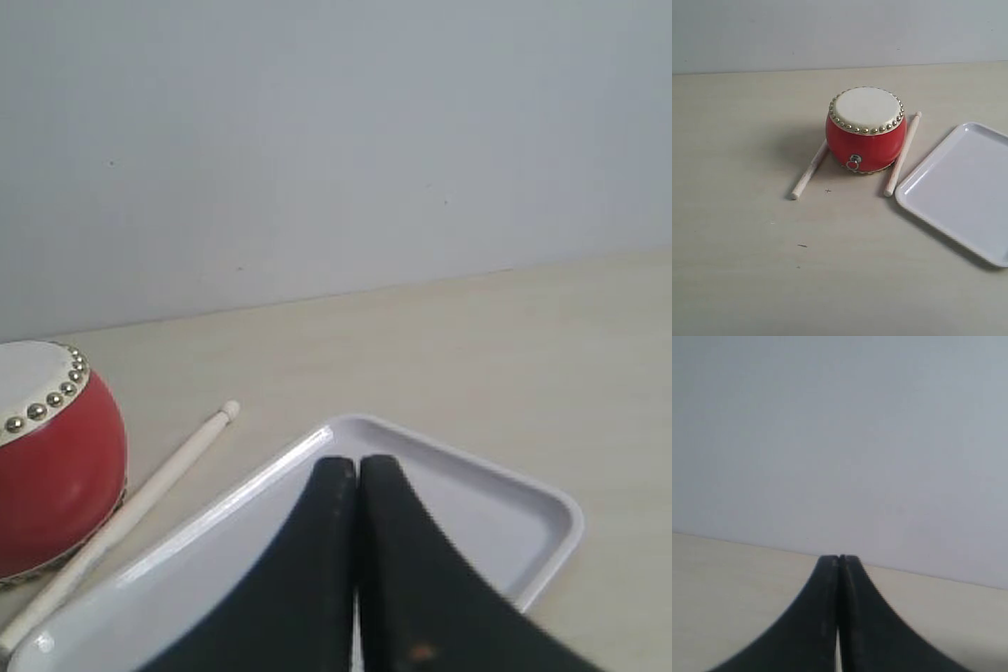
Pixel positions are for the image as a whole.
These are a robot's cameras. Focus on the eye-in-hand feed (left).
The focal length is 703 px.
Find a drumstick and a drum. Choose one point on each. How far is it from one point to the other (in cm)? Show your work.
Drumstick: at (126, 522), depth ≈ 43.8 cm
Drum: at (3, 460), depth ≈ 37.6 cm
Difference across the image ≈ 6.8 cm
Depth difference = 43.8 - 37.6 = 6.2 cm
Distance = √(difference across the image² + depth difference²) = √(6.8² + 6.2²) = 9.2 cm
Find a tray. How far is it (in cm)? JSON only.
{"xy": [525, 531], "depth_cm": 39.0}
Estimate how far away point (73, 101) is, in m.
0.595
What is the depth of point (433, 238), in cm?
66.7
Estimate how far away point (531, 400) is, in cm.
49.4
